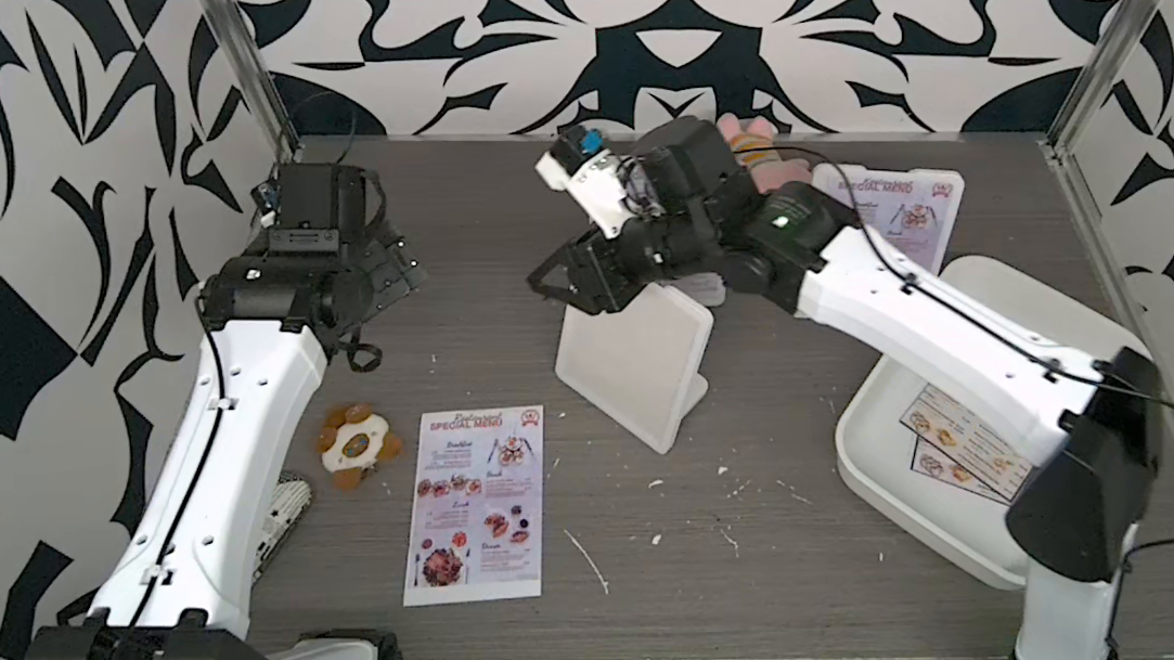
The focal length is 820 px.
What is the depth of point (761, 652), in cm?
79.5
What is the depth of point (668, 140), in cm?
58.5
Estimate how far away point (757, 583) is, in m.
0.84
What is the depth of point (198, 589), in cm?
40.6
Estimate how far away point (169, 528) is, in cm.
42.5
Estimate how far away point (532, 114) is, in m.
1.24
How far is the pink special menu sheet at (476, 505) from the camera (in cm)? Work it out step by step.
Endpoints: (410, 505), (542, 505)
True size ≈ 14.3 cm
Size in pixels = 542 − 410 = 132 px
Distance from the camera = focal length × true size ÷ size in pixels = 820 × 14.3 ÷ 132 = 88.8 cm
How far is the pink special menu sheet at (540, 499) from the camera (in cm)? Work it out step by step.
Endpoints: (540, 402), (541, 596)
True size ≈ 20.6 cm
Size in pixels = √((541 − 540)² + (596 − 402)²) = 194 px
Distance from the camera = focal length × true size ÷ size in pixels = 820 × 20.6 ÷ 194 = 87.1 cm
